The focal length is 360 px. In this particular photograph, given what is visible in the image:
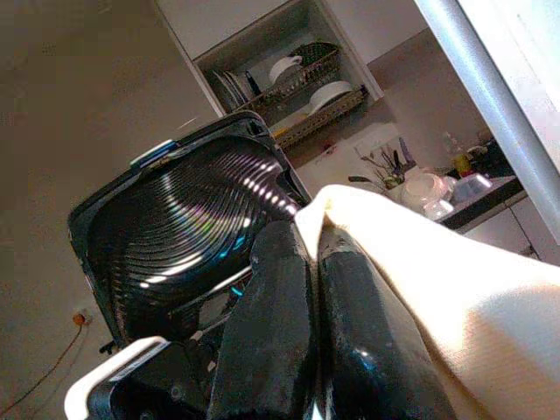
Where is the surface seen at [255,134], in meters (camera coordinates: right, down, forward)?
(-0.054, -0.151, 0.736)

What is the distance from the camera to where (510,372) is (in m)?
0.067

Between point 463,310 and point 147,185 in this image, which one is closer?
point 463,310

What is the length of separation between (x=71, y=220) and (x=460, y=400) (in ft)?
2.573

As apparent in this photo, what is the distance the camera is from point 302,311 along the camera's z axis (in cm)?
6.2

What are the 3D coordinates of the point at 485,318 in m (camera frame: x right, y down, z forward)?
(0.040, 0.022, 0.070)

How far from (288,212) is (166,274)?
26.7 centimetres

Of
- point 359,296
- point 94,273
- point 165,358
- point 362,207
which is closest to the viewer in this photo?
point 359,296

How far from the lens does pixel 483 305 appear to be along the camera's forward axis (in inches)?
2.77

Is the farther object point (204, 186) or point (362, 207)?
point (204, 186)

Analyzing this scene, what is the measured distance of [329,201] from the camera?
0.096 m

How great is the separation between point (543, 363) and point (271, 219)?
24.42 inches

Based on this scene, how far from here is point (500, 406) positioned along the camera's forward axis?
68 millimetres

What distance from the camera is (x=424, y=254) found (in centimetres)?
8.0

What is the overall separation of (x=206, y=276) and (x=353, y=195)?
639 mm

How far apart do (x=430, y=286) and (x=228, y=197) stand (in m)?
0.635

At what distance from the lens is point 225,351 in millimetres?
61

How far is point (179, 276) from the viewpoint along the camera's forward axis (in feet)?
2.272

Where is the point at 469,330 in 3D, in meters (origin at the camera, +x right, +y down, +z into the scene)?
(0.037, 0.025, 0.070)

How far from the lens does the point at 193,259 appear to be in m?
0.690

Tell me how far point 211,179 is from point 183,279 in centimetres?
20.4

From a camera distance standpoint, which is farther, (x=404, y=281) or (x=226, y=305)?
(x=226, y=305)

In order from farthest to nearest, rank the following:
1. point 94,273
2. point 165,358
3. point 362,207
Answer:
point 94,273, point 165,358, point 362,207
